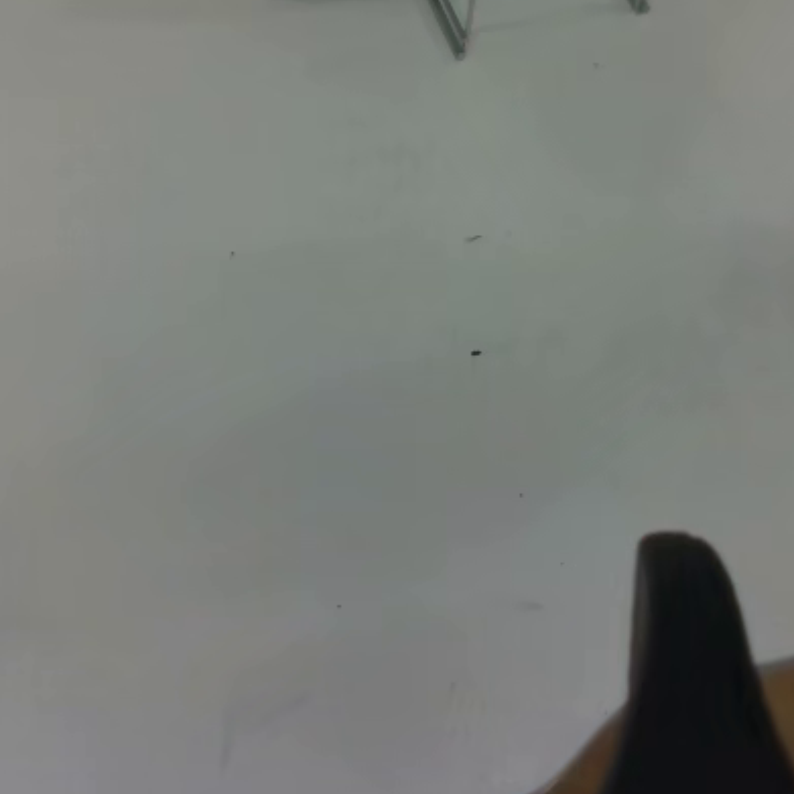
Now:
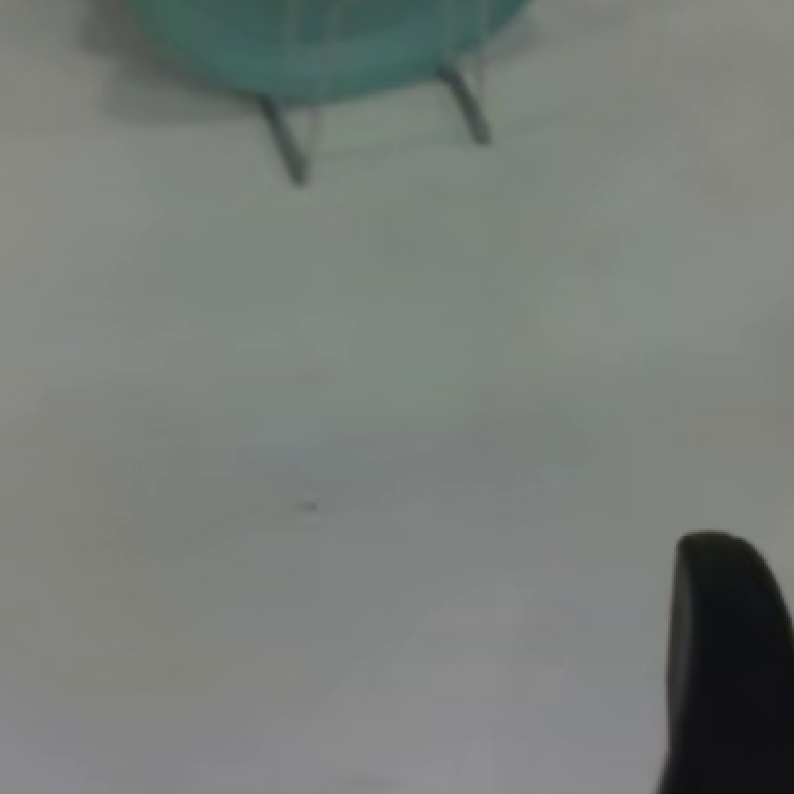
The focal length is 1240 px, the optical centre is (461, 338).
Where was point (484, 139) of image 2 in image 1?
[642, 10]
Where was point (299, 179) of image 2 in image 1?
[457, 55]
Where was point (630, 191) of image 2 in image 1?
out of view
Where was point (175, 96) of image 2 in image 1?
out of view
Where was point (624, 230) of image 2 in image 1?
[788, 93]
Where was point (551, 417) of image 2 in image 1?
[712, 274]
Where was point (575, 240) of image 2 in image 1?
[737, 104]
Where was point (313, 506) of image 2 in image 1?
[475, 357]
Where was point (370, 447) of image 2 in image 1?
[530, 302]
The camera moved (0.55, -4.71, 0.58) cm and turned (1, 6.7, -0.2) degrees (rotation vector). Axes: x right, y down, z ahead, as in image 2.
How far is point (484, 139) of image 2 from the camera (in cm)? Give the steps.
In image 1: (642, 10)
Lens distortion: small
Without the rotation = (642, 10) rotated by (-1, -6.7, 0.2) degrees = (496, 37)
Parallax in y = 37 - 139 = -102 px
Pixels from centre = 37 - 338 = -301 px
Depth = (focal length * move down - pixels from centre * move ahead) / parallax = (1240 * (-4.71) - (-301) * 0.58) / (-102) = (-5840.4 - (-174.58)) / (-102) = -5665.82 / (-102) = 55.5 cm
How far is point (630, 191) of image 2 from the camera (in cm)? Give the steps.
In image 1: out of view, so can't triangulate
Depth by eye: about 54.3 cm
